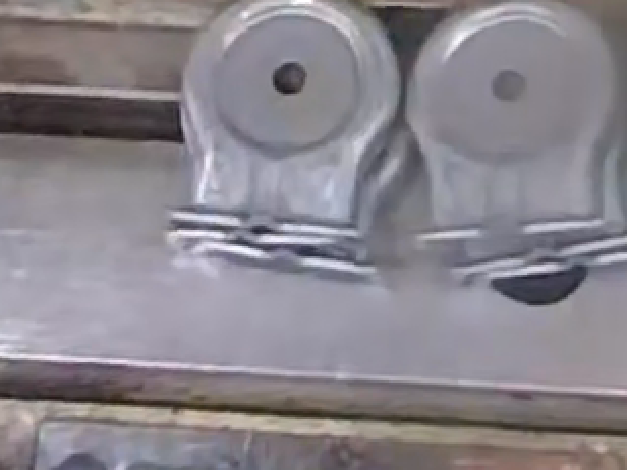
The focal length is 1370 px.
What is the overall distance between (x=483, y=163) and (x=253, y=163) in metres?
0.105

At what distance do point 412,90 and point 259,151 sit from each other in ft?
0.256

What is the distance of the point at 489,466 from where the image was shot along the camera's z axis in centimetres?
67.8

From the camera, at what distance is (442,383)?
659 mm

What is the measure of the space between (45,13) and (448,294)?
0.253 metres

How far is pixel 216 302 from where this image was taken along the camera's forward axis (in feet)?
2.203

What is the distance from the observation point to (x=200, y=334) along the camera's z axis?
67.3cm

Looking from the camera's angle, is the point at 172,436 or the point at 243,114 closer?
the point at 243,114

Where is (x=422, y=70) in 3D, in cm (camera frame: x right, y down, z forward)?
(5.1, -7.7, 63.7)

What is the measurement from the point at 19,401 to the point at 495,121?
288 millimetres

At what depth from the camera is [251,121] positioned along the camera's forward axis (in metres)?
0.642

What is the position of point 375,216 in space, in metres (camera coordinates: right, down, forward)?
(0.030, -0.009, 0.653)

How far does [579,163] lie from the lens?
608mm

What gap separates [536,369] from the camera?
2.143ft

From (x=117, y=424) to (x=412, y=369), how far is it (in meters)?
0.162

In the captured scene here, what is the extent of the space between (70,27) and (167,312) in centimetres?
16.5

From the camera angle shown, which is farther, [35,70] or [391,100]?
[35,70]

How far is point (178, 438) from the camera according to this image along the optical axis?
0.706 meters

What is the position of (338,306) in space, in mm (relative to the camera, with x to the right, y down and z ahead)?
(12, 35, 666)

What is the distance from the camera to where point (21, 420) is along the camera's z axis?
28.12 inches

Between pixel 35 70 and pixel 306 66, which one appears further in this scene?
pixel 35 70
